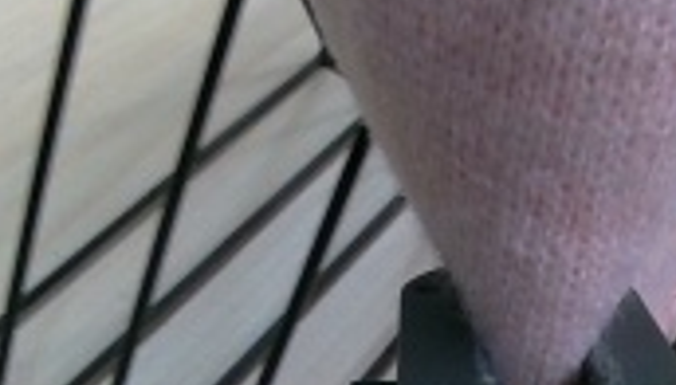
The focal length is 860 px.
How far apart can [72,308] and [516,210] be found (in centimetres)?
21.5

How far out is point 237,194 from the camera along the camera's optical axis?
0.298m

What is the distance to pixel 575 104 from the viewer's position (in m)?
0.068

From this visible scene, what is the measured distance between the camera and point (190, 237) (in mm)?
286

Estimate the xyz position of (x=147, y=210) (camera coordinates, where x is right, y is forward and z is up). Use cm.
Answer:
(-6.2, 29.2, -0.7)

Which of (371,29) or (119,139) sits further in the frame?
(119,139)

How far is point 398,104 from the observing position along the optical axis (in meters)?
0.077

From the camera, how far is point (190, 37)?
347mm

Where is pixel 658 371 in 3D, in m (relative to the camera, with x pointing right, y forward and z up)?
(0.031, 0.079, -0.017)

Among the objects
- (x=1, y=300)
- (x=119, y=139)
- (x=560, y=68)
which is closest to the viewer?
(x=560, y=68)

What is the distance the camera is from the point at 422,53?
0.072m

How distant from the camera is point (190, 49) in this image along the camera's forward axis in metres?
0.343

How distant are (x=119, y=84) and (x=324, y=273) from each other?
0.110 meters

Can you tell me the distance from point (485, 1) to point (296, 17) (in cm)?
29.9

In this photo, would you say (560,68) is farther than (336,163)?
No

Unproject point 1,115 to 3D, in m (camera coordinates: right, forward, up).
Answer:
(-0.115, 0.315, 0.025)

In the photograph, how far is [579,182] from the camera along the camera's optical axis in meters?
0.072

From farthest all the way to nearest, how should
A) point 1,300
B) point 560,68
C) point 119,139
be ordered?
point 119,139
point 1,300
point 560,68

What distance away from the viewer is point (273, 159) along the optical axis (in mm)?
310

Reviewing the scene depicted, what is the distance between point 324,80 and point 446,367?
0.260 m

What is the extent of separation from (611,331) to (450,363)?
0.058ft
